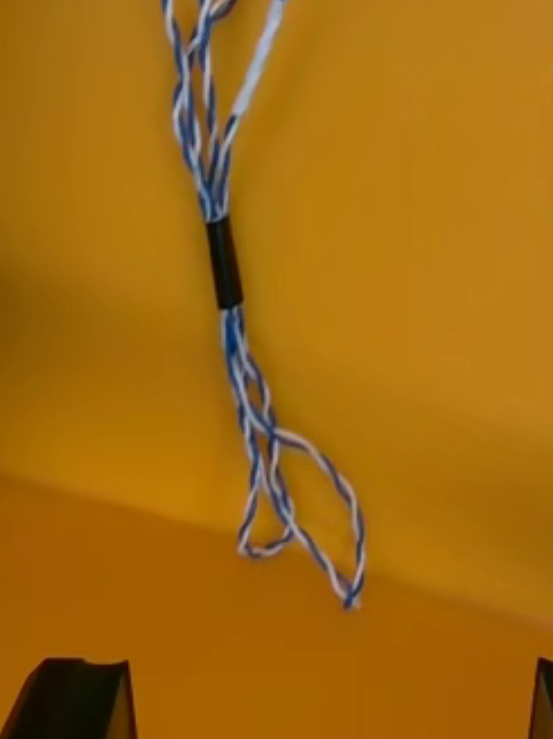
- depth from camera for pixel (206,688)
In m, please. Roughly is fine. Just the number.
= 0.18
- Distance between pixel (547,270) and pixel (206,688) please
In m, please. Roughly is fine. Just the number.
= 0.11
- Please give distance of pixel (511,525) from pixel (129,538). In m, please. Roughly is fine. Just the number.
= 0.09
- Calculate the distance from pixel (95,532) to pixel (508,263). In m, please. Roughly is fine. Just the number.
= 0.11
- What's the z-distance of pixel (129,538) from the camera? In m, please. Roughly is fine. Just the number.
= 0.21
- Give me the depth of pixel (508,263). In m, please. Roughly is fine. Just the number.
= 0.18
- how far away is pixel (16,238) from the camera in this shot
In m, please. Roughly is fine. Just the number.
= 0.19
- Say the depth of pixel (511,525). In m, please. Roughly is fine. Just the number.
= 0.21
